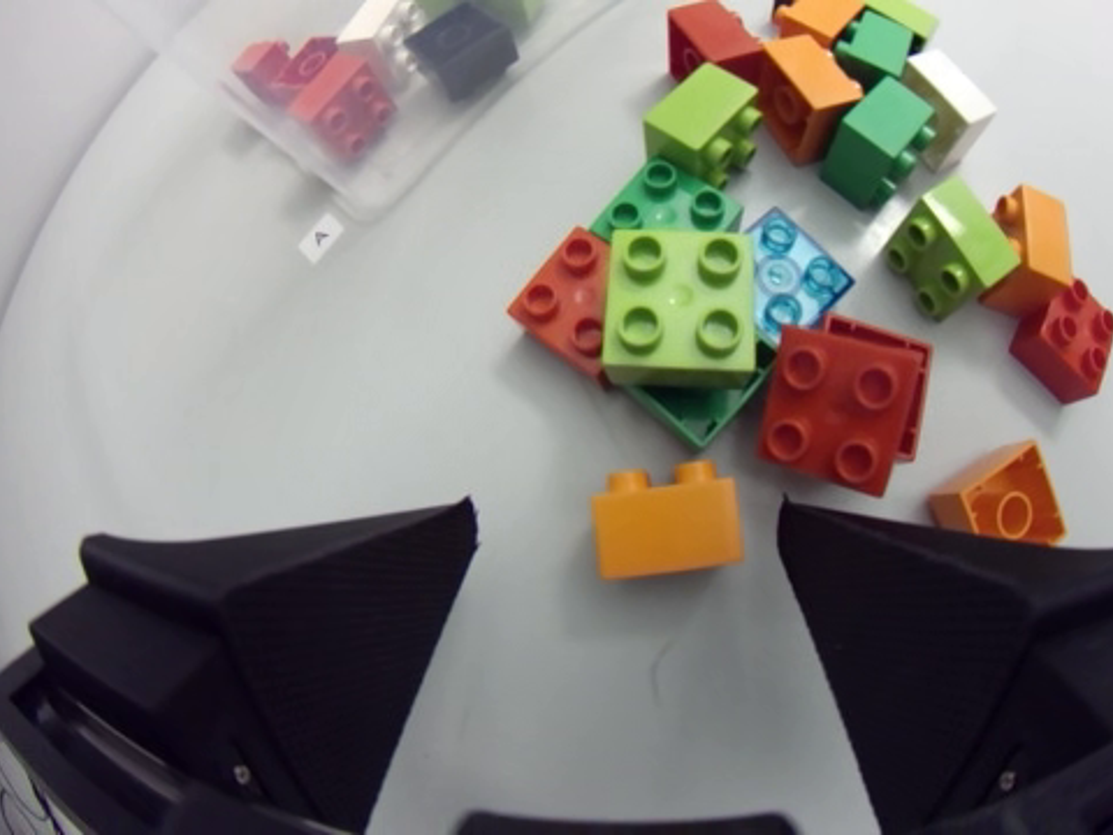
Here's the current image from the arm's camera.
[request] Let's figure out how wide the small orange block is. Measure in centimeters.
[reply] ~2.0 cm
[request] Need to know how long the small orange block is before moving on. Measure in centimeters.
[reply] ~3.2 cm
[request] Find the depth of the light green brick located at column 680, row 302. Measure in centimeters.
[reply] ~10.8 cm
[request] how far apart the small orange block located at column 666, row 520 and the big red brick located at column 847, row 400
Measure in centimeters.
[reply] ~4.6 cm
